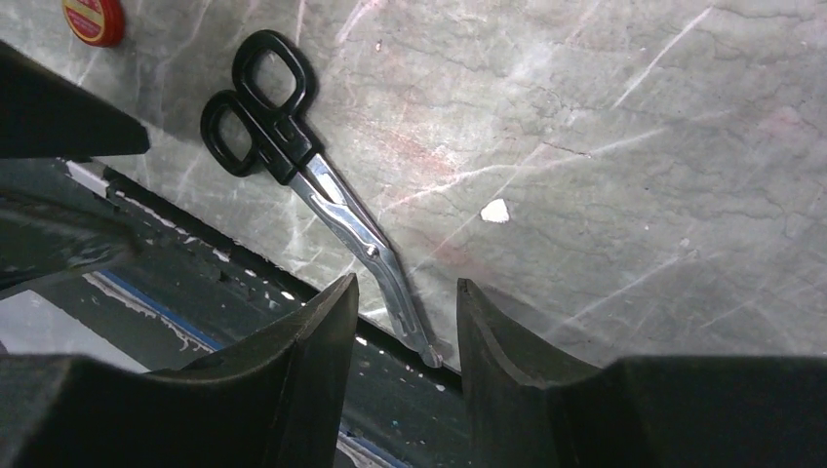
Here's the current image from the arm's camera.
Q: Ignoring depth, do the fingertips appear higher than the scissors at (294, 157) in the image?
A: No.
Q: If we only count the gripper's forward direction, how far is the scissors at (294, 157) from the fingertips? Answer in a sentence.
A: That'd be 4.6 centimetres.
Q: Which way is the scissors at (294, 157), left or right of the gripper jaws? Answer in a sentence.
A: For the scissors at (294, 157), it's left.
